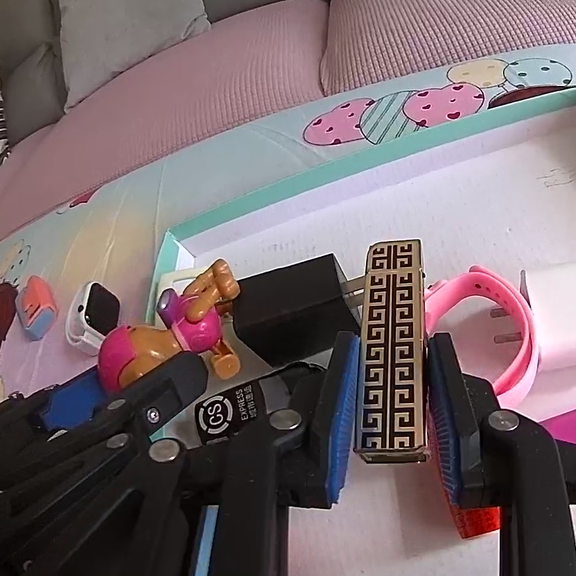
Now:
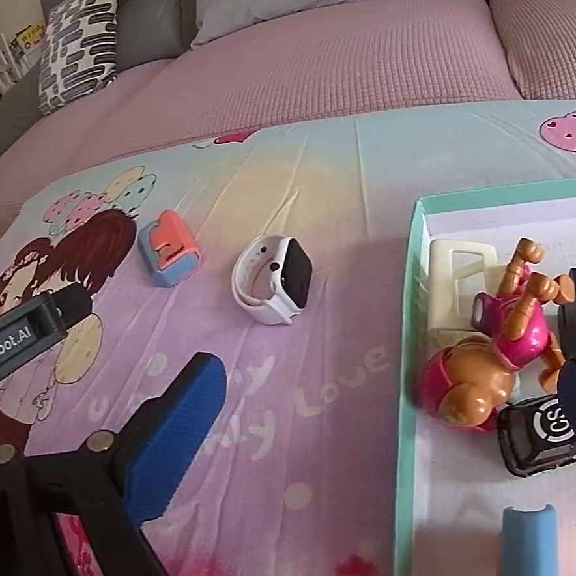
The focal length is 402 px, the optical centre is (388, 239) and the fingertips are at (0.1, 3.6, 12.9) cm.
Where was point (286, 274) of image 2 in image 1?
[90, 313]
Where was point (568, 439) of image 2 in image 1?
[224, 431]
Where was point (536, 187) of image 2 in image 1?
[267, 191]
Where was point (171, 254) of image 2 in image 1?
[33, 312]
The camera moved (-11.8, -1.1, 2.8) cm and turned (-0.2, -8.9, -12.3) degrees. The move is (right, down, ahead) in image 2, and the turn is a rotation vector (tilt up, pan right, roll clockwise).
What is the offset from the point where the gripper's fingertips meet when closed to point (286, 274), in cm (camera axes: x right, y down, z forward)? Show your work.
In image 1: (90, 313)
Lens distortion: too large to triangulate
Depth by eye ≈ 21.9 cm
Right of the camera = (x − centre x) × depth / focal length = (286 − 388) × 21.9 / 402 = -5.6 cm
Down from the camera = (y − centre y) × depth / focal length = (274 − 239) × 21.9 / 402 = 1.9 cm
From the fingertips = (right, down, depth) − fingertips = (-5.6, 1.9, 21.9) − (0.1, 3.6, 12.9) = (-5.7, -1.7, 9.0) cm
If I closed now, would that point be between the fingertips? no
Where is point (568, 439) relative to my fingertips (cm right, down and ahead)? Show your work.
In image 1: (224, 431)
Lens distortion: too large to triangulate
Depth by eye ≈ 12.7 cm
Right of the camera ≈ 6.8 cm
Down from the camera ≈ 7.6 cm
From the fingertips = (right, down, depth) − fingertips = (6.8, 7.6, 12.7) − (0.1, 3.6, 12.9) = (6.7, 4.0, -0.2) cm
If I closed now, would that point be between the fingertips? no
